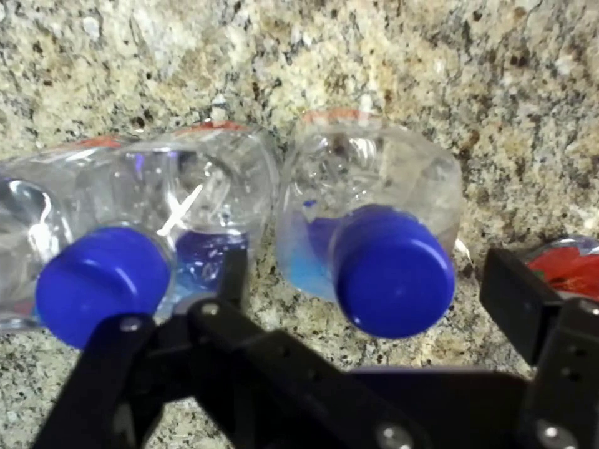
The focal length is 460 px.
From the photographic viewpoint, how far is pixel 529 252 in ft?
0.981

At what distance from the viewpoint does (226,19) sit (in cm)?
26.1

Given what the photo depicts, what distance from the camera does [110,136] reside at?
0.278 m

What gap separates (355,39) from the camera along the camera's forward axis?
0.866ft

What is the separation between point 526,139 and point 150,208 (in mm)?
227

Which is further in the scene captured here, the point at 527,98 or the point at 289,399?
the point at 527,98

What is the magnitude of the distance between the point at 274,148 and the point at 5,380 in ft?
0.888

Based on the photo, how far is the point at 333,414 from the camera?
74 mm

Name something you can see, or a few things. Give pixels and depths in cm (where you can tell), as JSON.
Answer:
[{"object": "blue-capped bottle", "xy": [367, 181]}, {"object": "desk", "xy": [430, 55], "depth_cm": 26.6}, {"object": "red-flower label", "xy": [576, 271], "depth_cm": 25.3}]

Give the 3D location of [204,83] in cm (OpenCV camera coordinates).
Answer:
(-5.7, -8.5, 27.2)

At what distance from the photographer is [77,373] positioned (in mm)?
90

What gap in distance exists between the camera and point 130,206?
163 mm

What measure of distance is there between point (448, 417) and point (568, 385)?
22mm

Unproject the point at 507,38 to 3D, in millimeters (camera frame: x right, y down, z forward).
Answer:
(117, -105, 263)

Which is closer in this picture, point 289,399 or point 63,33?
point 289,399

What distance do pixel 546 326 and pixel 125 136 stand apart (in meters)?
0.247

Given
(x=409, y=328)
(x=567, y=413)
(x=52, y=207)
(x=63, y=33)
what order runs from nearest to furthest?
(x=567, y=413), (x=409, y=328), (x=52, y=207), (x=63, y=33)

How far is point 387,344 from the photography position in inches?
12.68
